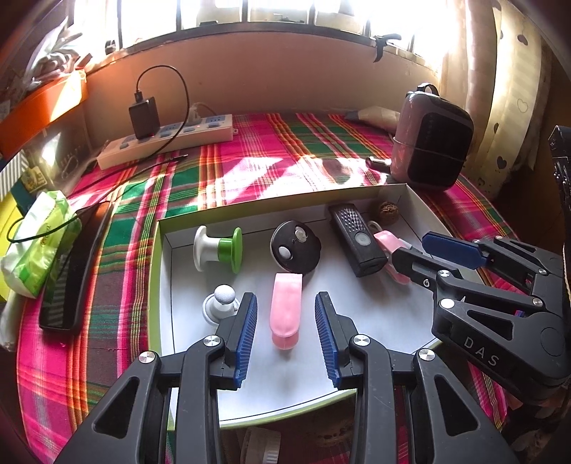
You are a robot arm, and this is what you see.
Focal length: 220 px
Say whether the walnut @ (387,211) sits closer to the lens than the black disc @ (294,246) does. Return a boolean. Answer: false
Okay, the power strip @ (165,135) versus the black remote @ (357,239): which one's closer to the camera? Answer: the black remote
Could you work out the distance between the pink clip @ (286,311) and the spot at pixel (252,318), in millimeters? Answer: 27 millimetres
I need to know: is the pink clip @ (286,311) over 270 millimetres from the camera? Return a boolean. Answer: false
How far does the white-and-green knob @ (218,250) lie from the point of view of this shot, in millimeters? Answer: 150 millimetres
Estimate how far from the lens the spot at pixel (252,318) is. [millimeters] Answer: 103 millimetres
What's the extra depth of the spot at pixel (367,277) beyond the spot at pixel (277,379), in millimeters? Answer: 51 millimetres
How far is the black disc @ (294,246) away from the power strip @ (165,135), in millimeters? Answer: 291 millimetres
